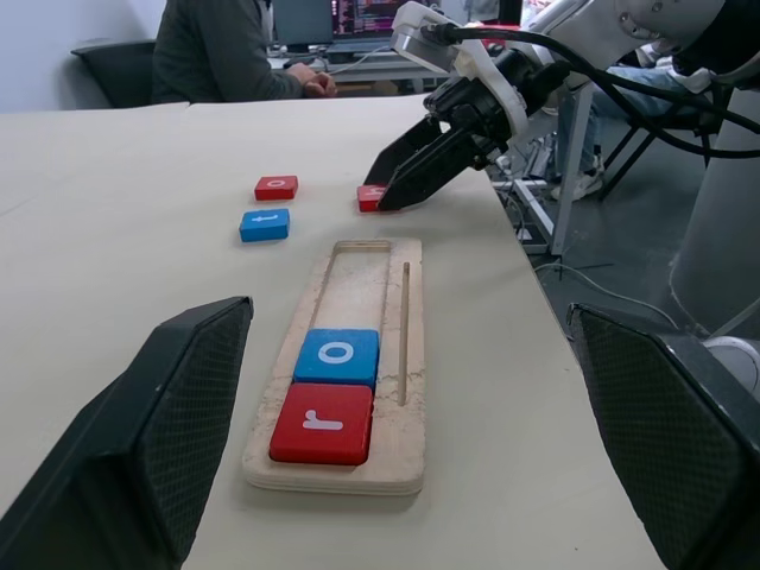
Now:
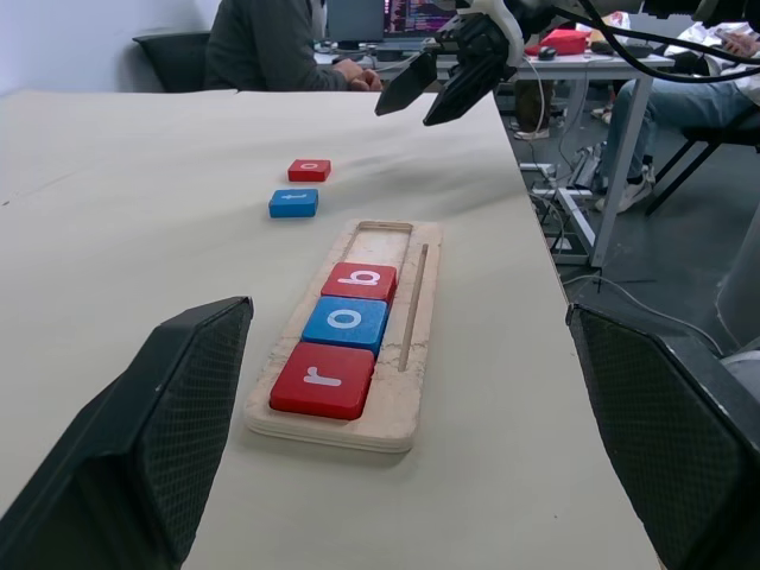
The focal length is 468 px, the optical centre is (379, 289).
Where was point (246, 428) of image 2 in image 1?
[246, 483]
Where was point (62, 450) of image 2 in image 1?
on the gripper
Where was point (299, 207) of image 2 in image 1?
[272, 229]
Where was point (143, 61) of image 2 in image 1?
[83, 73]
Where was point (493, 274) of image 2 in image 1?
[477, 289]
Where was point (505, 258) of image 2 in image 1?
[486, 271]
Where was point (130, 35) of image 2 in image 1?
[68, 47]
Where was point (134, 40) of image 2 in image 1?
[73, 53]
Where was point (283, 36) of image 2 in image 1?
[232, 43]
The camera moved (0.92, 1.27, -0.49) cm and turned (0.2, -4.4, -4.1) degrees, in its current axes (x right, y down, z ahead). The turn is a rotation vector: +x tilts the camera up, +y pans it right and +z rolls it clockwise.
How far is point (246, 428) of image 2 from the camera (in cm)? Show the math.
Same point in image 1: (246, 483)
Lens distortion: small
Without the rotation = (246, 483) rotated by (-0.2, 4.4, 4.1) degrees = (271, 473)
Parallax in y = 473 - 428 = 45 px
Pixels from centre = 473 - 289 = 184 px
Depth = (focal length * move down - pixels from centre * move ahead) / parallax = (468 * 1.27 - 184 * (-0.49)) / 45 = (594.36 - (-90.16)) / 45 = 684.52 / 45 = 15.2 cm
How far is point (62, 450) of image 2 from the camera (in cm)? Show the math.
Same point in image 1: it moves with the camera, so can't triangulate
Depth ≈ 5.7 cm
